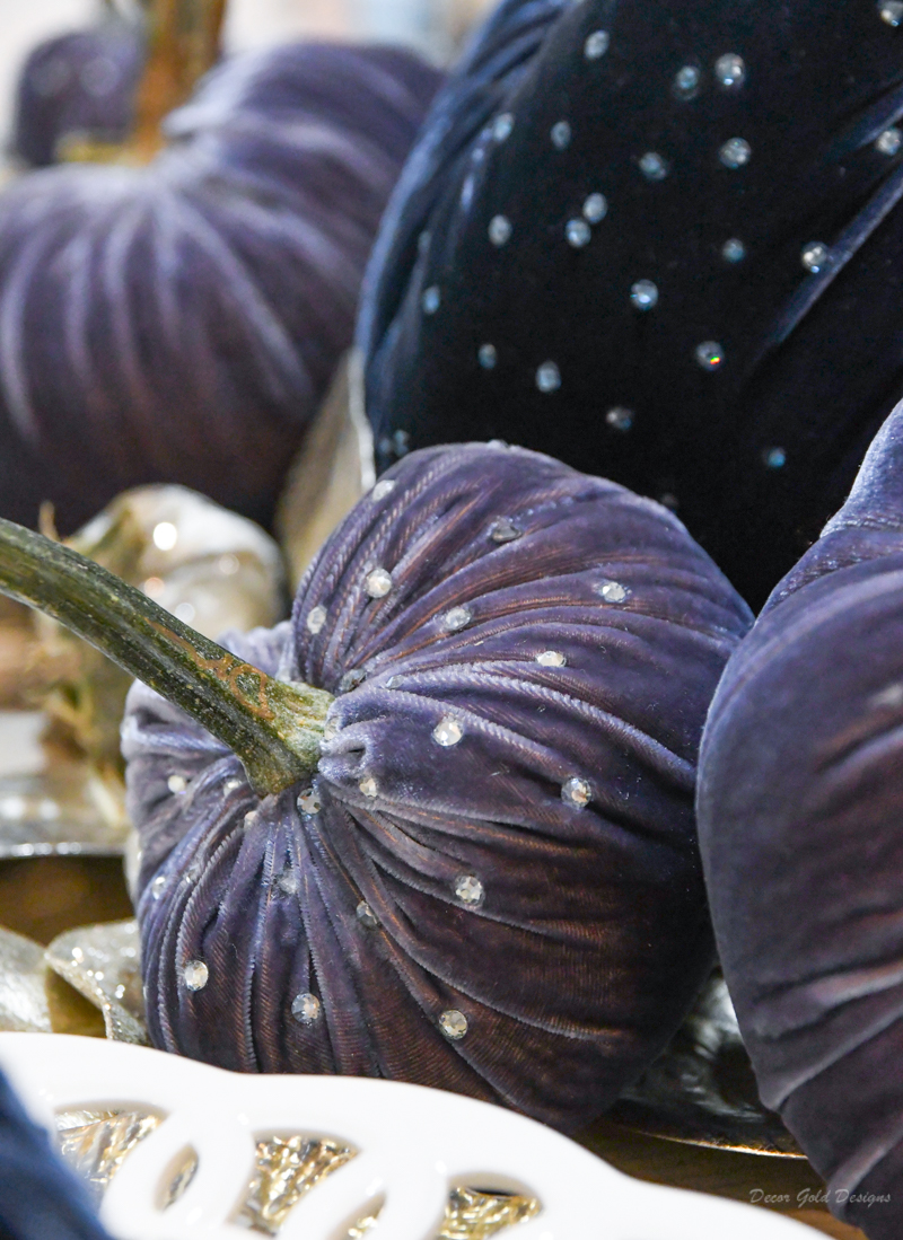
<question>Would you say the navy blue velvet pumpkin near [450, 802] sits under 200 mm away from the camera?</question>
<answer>No</answer>
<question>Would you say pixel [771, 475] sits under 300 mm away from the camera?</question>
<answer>No</answer>
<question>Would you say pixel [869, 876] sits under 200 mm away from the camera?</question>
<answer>No</answer>
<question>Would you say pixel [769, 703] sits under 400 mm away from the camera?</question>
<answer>Yes</answer>
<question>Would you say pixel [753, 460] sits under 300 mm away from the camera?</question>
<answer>No</answer>
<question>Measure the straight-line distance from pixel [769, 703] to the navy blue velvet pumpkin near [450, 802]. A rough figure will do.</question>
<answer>2 in</answer>
